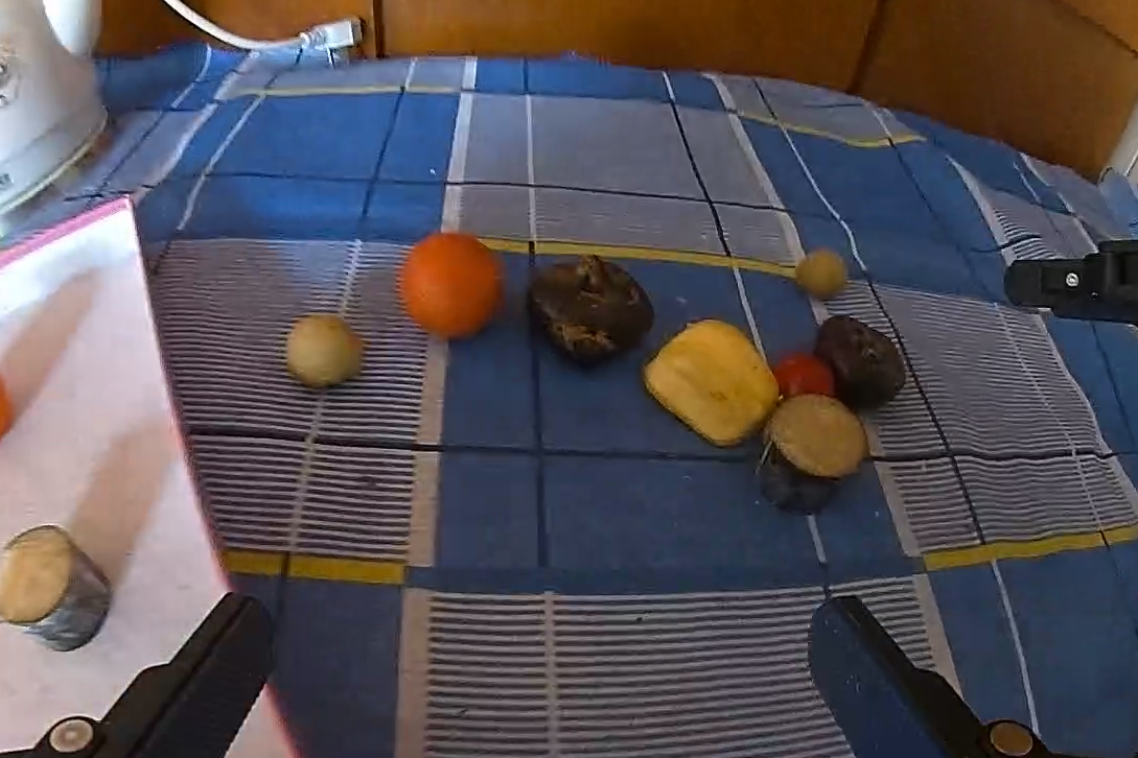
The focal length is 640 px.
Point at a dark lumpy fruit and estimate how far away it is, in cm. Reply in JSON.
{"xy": [590, 309], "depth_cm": 23.4}
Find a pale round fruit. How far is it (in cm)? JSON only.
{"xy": [324, 351], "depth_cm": 21.3}
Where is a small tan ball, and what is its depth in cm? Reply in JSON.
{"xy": [820, 273], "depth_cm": 27.7}
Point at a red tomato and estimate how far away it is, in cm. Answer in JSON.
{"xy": [802, 374], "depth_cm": 22.7}
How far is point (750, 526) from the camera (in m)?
0.208
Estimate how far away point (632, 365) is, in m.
0.247
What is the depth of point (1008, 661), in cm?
17.7
